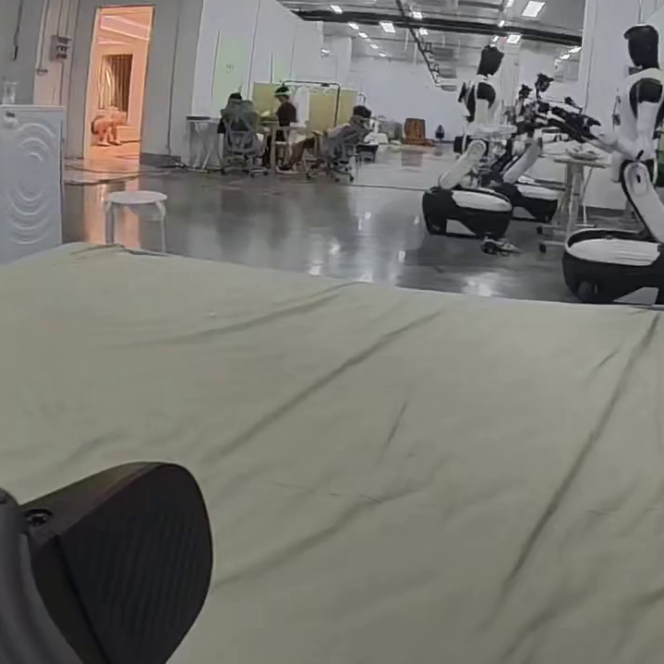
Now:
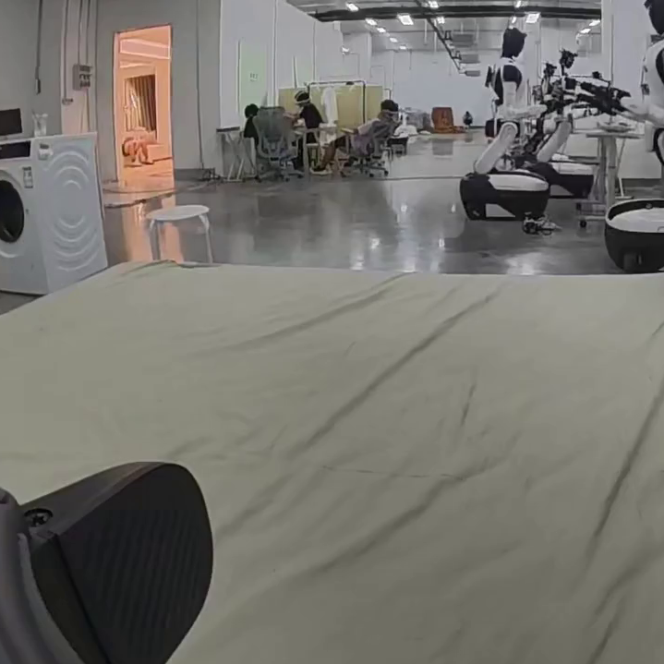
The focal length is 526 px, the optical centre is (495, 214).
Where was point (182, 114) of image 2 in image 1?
[154, 97]
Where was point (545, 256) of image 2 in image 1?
[501, 277]
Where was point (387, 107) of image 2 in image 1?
[359, 113]
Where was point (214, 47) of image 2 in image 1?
[194, 34]
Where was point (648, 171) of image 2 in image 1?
[612, 201]
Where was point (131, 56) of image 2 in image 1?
[111, 33]
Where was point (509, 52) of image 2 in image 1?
[485, 70]
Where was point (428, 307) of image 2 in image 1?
[372, 319]
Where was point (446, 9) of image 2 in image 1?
[429, 21]
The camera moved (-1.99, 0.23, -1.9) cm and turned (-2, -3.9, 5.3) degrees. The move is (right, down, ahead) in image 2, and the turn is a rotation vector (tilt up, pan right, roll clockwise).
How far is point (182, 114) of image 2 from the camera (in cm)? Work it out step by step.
Match in image 1: (154, 97)
Lens distortion: too large to triangulate
Estimated depth: about 679.1 cm
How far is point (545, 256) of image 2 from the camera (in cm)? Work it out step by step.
Match in image 1: (501, 277)
Lens distortion: small
Corrected for the turn = (501, 277) rotated by (2, 3.9, -5.3) degrees = (542, 256)
Shift in x = 542 - 545 = -3 px, too small to triangulate
Estimated depth: about 331.0 cm
